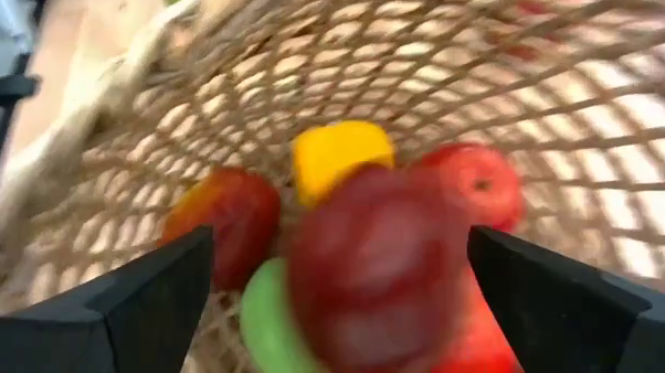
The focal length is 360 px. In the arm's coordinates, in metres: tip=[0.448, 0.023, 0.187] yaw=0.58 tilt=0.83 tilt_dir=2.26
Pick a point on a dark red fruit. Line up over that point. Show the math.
Dark red fruit: pixel (377, 268)
Spot straight below the gripper: (351, 270)
Error right in the image: about 0.011 m
Error up in the image: about 0.000 m
Image right, in the arm's axes = (cos(yaw), sin(yaw)) = (cos(0.58), sin(0.58)) = (0.836, 0.548)
Image up, in the arm's axes = (-sin(yaw), cos(yaw)) = (-0.548, 0.836)
Move = error right * image right + error up * image up = 0.011 * (0.836, 0.548) + 0.000 * (-0.548, 0.836) = (0.009, 0.006) m
Goal = tip + move = (0.448, 0.023) + (0.009, 0.006) = (0.457, 0.029) m
Distance to move = sqrt(0.009^2 + 0.006^2) = 0.011 m
Lined up before moving (within 0.02 m)? 0.011 < 0.02, so yes
